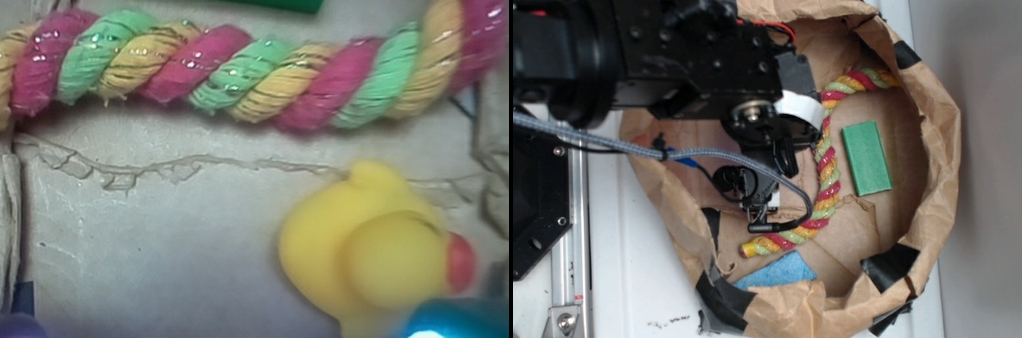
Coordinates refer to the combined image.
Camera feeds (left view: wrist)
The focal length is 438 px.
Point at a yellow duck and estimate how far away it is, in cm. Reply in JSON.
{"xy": [374, 252], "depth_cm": 7.7}
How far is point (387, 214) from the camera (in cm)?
8.0
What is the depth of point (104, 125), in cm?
10.0
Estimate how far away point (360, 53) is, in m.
0.084
